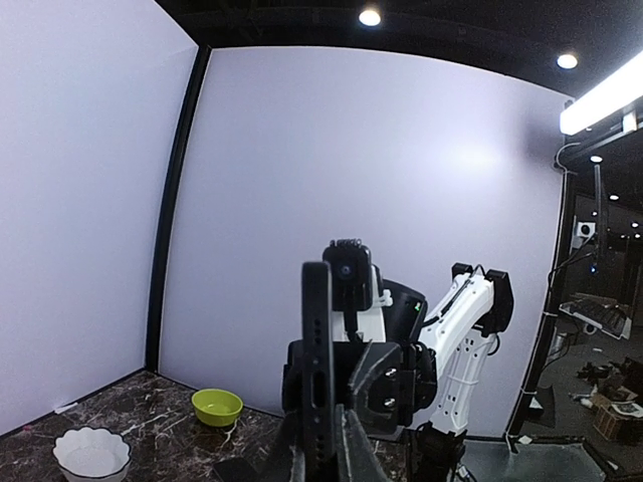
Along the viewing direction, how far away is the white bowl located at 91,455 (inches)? 17.0 inches.
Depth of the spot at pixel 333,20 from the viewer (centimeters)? It's about 223.6 centimeters away.
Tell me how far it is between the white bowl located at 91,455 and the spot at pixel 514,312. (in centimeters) Estimated: 93.4 centimeters.
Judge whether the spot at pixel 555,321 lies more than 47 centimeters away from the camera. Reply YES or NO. YES.
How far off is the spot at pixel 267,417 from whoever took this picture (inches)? About 29.6 inches from the camera.
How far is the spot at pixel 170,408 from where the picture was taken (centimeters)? The spot at pixel 170,408 sits about 68.8 centimeters away.
